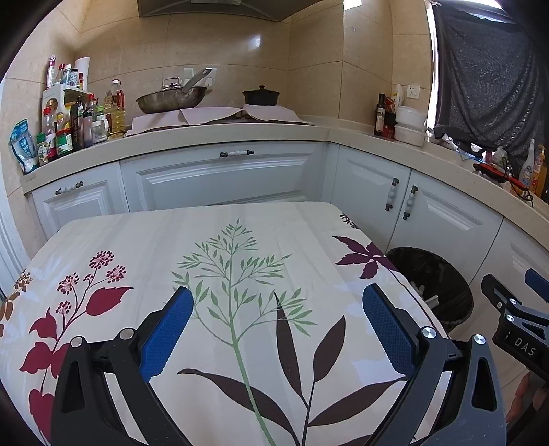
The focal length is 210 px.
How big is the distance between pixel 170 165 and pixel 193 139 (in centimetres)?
11.0

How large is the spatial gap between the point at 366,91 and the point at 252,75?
66.3 cm

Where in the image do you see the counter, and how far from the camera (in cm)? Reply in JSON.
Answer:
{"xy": [223, 134], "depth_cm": 59.8}

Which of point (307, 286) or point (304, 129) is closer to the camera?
point (307, 286)

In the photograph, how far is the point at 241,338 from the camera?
200 millimetres

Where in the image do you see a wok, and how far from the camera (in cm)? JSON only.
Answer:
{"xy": [171, 100], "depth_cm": 60.6}

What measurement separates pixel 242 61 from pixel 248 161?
30.68 inches

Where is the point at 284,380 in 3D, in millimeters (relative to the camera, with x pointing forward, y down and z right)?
(161, 141, 7)

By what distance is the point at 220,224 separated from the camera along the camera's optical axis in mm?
402

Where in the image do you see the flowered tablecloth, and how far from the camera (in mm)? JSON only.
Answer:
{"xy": [219, 260], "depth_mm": 308}

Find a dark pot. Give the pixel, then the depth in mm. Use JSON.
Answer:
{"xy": [260, 96], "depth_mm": 832}

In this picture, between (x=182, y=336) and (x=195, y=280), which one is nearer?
(x=182, y=336)

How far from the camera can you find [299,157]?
80.1cm

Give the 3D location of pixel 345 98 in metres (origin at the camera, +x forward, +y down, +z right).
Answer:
(0.830, -0.633, 0.328)

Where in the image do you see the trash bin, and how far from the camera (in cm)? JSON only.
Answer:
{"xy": [450, 270], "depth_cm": 42.0}

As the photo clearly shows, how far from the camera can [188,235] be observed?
0.361m

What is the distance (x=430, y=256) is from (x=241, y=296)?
516 mm

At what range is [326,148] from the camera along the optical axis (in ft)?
2.767

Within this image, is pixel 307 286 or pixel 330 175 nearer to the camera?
pixel 307 286

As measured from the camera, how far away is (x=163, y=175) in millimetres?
581

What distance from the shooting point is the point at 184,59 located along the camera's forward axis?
0.769 meters

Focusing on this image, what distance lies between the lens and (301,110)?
108.1 cm
